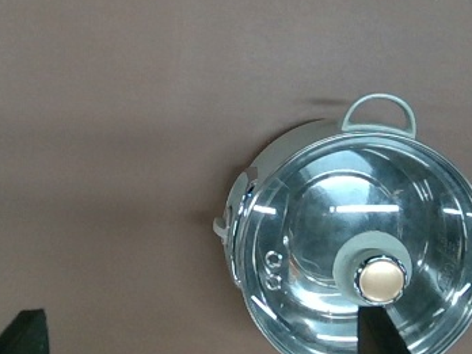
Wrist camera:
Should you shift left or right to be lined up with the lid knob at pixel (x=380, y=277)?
right
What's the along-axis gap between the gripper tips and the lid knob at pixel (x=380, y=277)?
26.0 centimeters
